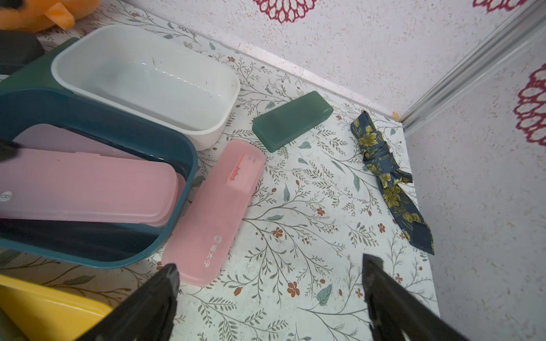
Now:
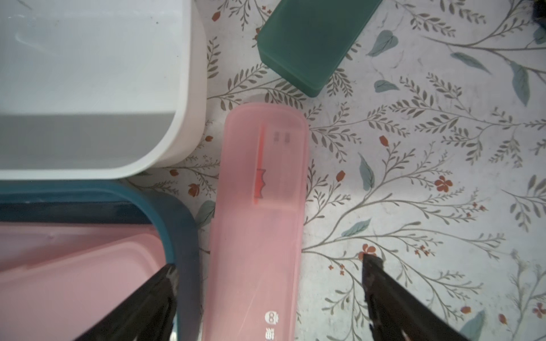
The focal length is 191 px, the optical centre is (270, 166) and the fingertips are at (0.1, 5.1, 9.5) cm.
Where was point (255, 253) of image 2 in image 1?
[218, 209]
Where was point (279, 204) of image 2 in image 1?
[240, 187]
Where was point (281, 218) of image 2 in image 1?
[239, 195]
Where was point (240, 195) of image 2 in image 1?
[222, 176]
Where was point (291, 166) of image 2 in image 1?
[252, 172]
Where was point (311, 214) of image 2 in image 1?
[254, 202]
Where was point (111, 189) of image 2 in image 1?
[177, 133]
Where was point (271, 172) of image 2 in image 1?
[242, 170]
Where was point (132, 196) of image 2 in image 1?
[187, 141]
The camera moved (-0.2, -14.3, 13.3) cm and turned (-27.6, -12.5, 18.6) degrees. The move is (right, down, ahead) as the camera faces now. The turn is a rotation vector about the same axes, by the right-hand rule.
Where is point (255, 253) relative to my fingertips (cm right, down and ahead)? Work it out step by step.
Match in image 1: (218, 209)
Lens distortion: small
With the camera's turn undone = (218, 209) rotated by (27.6, 12.5, -18.6) degrees = (262, 124)
Disparity in y = 124 − 253 = -129 px
Pixels from centre = 124 − 166 = -42 px
Depth = (focal length × move down − pixels from centre × move ahead) ÷ disparity = (191 × (-14.3) − (-42) × 13.3) ÷ (-129) = (-2731.3 − (-558.6)) ÷ (-129) = -2172.7 ÷ (-129) = 16.8 cm
Right of the camera ≈ -1.3 cm
Down from the camera ≈ 7.1 cm
From the fingertips = (right, down, depth) − fingertips = (-1.3, 7.1, 16.8) − (0.1, 5.1, 9.5) = (-1.4, 2.0, 7.3) cm
Would closing now pinch that exact spot? no
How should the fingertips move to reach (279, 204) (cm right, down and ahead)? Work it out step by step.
Match in image 1: (240, 187)
Lens distortion: small
With the camera's turn undone = (240, 187) rotated by (27.6, 12.5, -18.6) degrees = (274, 95)
Disparity in y = 95 − 204 = -109 px
Pixels from centre = 95 − 166 = -71 px
Depth = (focal length × move down − pixels from centre × move ahead) ÷ disparity = (191 × (-14.3) − (-71) × 13.3) ÷ (-109) = (-2731.3 − (-944.3)) ÷ (-109) = -1787 ÷ (-109) = 16.4 cm
Right of the camera ≈ 0.7 cm
Down from the camera ≈ 3.0 cm
From the fingertips = (right, down, depth) − fingertips = (0.7, 3.0, 16.4) − (0.1, 5.1, 9.5) = (0.6, -2.1, 6.9) cm
Would closing now pinch that exact spot? no
